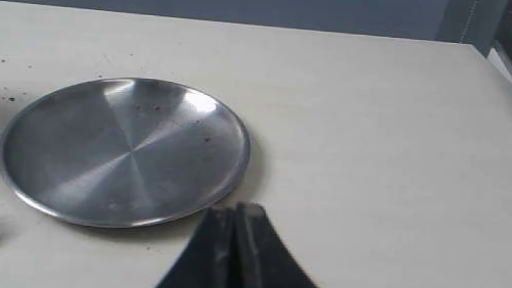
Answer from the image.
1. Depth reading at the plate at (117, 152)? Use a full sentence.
The plate is at a depth of 426 mm.
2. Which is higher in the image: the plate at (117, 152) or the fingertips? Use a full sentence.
In the image, the plate at (117, 152) appears higher than the fingertips.
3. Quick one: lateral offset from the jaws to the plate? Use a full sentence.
To line the gripper up with the plate, it needs to move 97 mm to the left.
